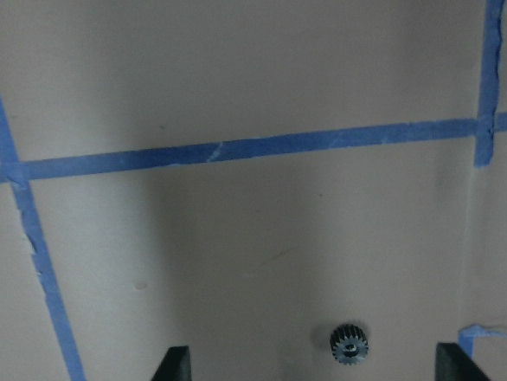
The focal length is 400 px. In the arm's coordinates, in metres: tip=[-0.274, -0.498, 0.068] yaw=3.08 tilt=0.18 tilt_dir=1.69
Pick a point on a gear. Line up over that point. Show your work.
Gear: at (349, 341)
Where the gripper would land: (297, 273)
Error right in the image ≈ 0.029 m
Error up in the image ≈ -0.039 m
Image right, in the arm's axes = (cos(yaw), sin(yaw)) = (cos(3.08), sin(3.08)) = (-0.998, 0.062)
Image up, in the arm's axes = (-sin(yaw), cos(yaw)) = (-0.062, -0.998)
Move = error right * image right + error up * image up = 0.029 * (-0.998, 0.062) + (-0.039) * (-0.062, -0.998) = (-0.027, 0.041) m
Target = tip + move = (-0.274, -0.498) + (-0.027, 0.041) = (-0.301, -0.457) m
Distance to move = sqrt((-0.027)^2 + 0.041^2) = 0.049 m
Lined up to begin with (within 0.02 m)? 0.049 >= 0.02, so no
